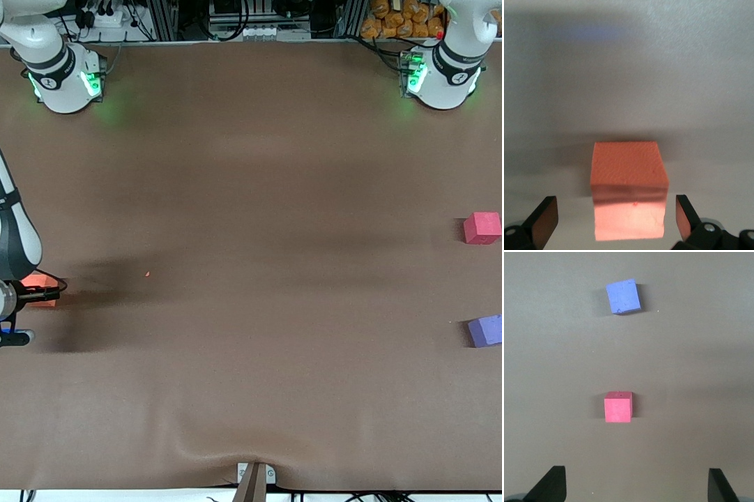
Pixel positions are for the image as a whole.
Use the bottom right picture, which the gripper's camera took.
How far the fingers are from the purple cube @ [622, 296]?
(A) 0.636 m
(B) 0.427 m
(B) 0.427 m
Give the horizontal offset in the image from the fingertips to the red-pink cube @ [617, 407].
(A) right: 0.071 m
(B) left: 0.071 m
(B) left: 0.071 m
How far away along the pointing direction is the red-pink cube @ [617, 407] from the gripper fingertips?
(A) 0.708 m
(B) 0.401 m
(B) 0.401 m
